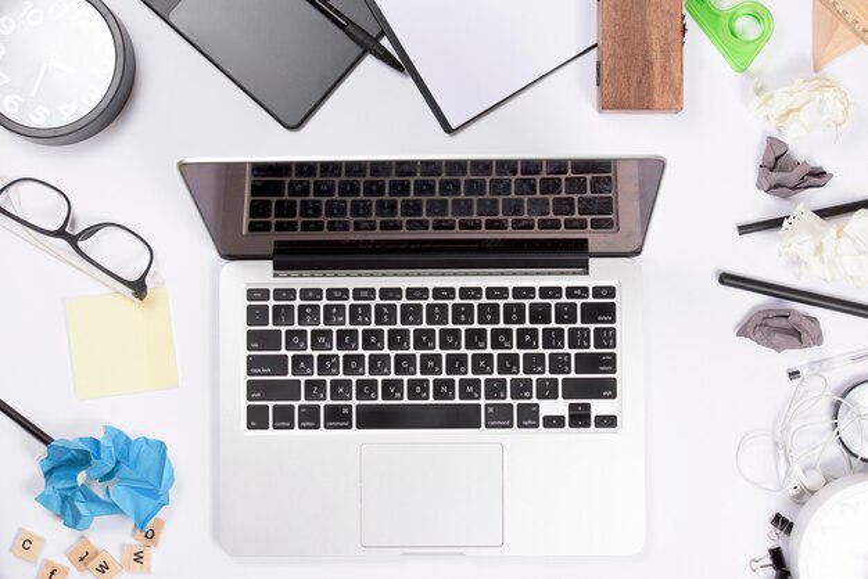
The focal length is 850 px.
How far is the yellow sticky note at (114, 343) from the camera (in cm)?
81.7
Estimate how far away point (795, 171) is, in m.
0.789
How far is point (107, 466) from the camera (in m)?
0.789
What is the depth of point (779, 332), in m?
0.788
